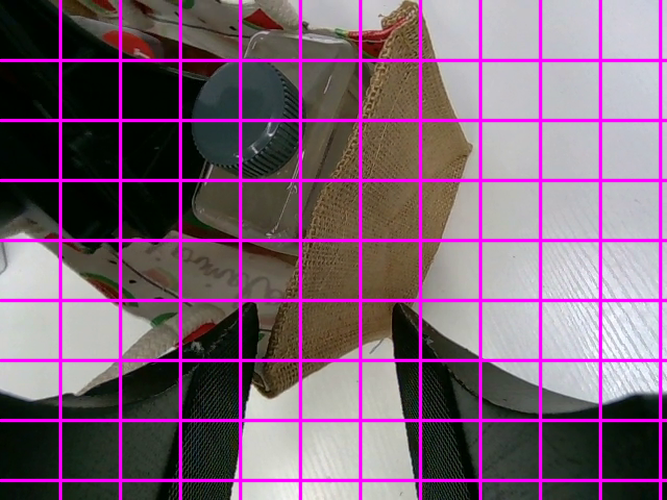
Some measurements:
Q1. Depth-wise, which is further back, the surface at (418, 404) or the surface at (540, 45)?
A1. The surface at (540, 45).

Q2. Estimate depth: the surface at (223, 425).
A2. 0.099 m.

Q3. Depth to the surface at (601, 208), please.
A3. 0.239 m.

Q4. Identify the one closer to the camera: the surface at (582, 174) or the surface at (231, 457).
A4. The surface at (231, 457).

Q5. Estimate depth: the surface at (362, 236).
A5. 0.168 m.

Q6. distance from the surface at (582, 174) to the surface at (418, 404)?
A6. 0.209 m.

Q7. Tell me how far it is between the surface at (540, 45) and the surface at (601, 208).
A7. 0.113 m.

